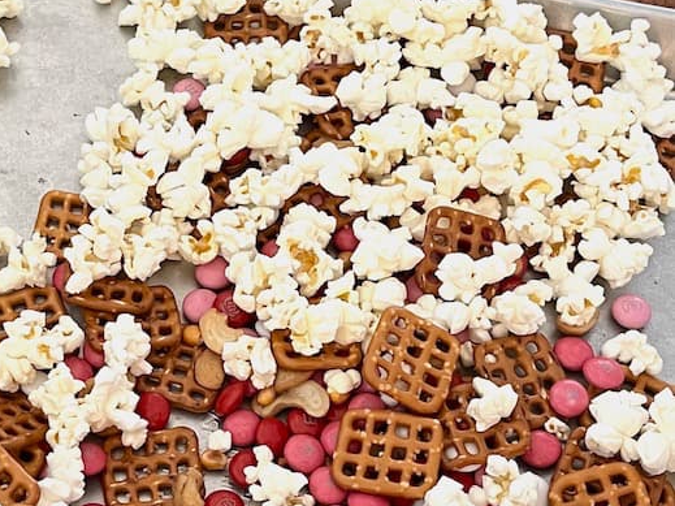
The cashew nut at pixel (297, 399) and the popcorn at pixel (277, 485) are 2.8cm apart.
